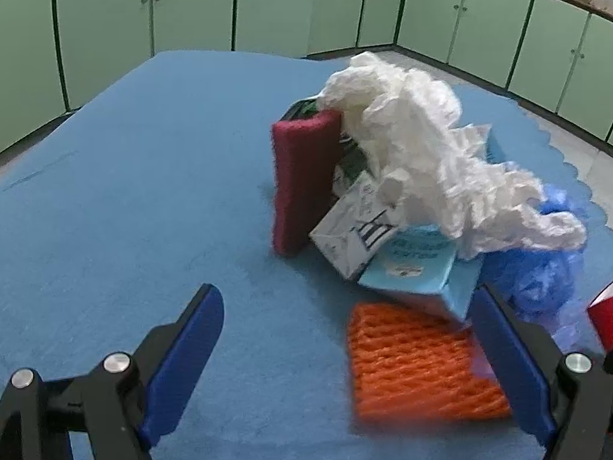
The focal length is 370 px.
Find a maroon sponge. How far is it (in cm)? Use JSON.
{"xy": [301, 180], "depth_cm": 19.7}
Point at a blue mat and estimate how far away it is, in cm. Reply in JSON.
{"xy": [107, 234], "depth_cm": 20.7}
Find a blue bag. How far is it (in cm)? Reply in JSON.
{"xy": [540, 276], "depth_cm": 15.3}
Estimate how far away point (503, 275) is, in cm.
17.0
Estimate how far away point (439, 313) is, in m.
0.167
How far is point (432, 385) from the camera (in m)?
0.142
